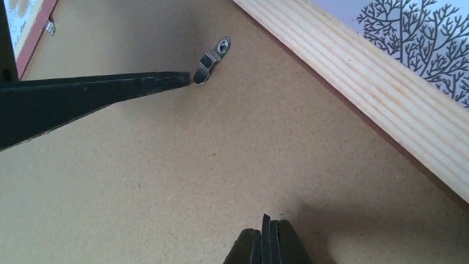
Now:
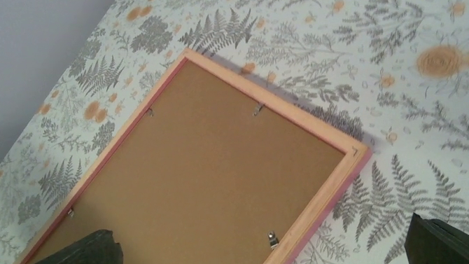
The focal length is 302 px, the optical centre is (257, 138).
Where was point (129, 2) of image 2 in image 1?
out of view
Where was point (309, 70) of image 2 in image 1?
out of view
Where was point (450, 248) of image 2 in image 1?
on the gripper
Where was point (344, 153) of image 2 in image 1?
out of view
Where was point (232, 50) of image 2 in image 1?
out of view
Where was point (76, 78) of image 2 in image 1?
out of view
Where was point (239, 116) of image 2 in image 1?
[221, 30]
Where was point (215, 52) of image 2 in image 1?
out of view
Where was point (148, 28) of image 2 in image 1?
out of view
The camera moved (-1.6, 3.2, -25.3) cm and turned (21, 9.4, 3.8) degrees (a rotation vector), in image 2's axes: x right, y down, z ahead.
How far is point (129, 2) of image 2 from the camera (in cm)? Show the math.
Match in image 1: out of view, so can't triangulate
Estimated depth ≈ 69.1 cm
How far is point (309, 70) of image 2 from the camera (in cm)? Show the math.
Match in image 1: out of view, so can't triangulate
Estimated depth ≈ 37.7 cm
